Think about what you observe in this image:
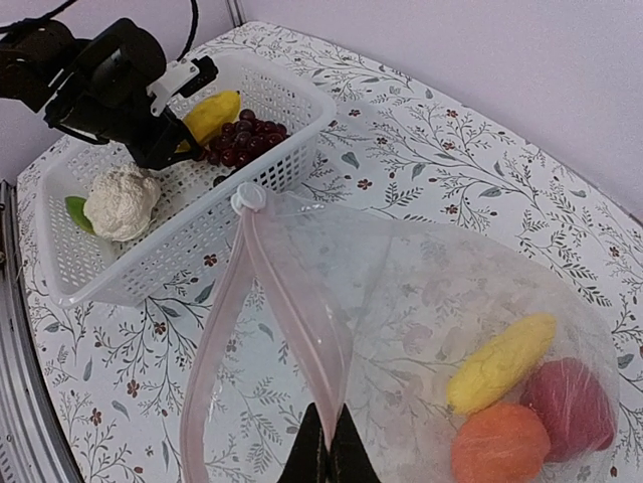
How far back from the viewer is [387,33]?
504 millimetres

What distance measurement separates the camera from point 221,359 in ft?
1.01

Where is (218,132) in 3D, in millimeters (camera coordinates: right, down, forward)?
(-138, -142, 425)

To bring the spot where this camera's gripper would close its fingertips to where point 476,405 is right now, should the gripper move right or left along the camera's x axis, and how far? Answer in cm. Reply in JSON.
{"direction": "right", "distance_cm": 11.5}

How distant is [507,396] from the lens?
223 mm

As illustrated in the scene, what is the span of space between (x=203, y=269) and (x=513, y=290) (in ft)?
1.07

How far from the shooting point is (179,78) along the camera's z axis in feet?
1.10

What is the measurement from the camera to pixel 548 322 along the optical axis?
0.23 meters

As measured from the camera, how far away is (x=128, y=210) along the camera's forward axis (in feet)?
1.15

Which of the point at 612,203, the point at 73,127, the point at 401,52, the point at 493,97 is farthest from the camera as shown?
the point at 401,52

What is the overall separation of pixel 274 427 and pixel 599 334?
1.093ft

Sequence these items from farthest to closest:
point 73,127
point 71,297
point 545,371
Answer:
point 73,127, point 71,297, point 545,371

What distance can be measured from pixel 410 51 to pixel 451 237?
0.35 metres

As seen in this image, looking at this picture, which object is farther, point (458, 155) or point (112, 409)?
point (458, 155)

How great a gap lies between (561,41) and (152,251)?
501 millimetres

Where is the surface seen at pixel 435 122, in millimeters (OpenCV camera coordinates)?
(161, -167, 451)

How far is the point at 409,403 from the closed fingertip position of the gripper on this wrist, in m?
0.20

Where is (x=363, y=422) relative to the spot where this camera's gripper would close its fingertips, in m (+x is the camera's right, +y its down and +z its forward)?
(0.033, 0.100, 0.165)

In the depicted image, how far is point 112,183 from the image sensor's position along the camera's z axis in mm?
356

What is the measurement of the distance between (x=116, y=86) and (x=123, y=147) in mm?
200

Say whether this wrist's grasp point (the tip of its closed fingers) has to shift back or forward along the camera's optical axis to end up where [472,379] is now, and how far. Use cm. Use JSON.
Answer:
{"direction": "forward", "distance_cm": 13.4}

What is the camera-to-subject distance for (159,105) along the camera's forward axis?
0.34 m

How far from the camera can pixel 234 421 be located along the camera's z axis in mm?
276

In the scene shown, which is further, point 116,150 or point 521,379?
point 116,150

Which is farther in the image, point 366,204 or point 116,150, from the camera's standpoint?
point 116,150

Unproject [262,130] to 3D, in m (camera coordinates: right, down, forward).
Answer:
(-0.072, -0.131, 0.395)

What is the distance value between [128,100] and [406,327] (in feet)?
1.14
